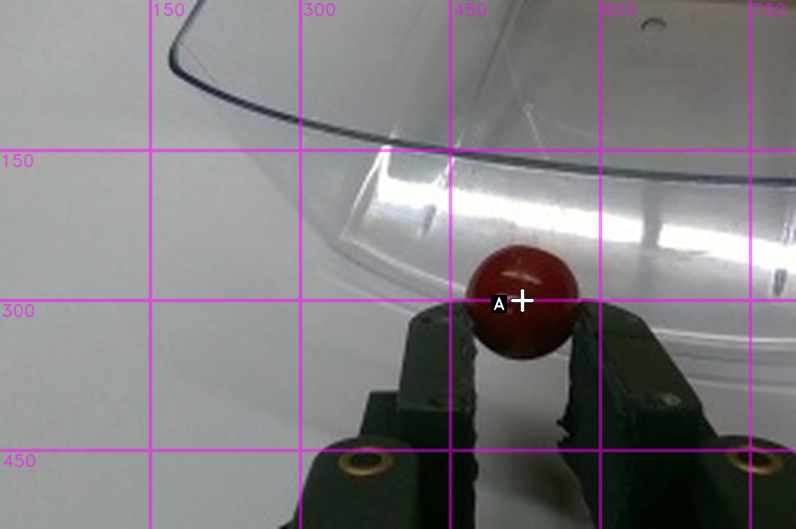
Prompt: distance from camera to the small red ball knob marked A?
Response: Approx. 0.084m

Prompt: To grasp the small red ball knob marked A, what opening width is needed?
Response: Approx. 0.015m

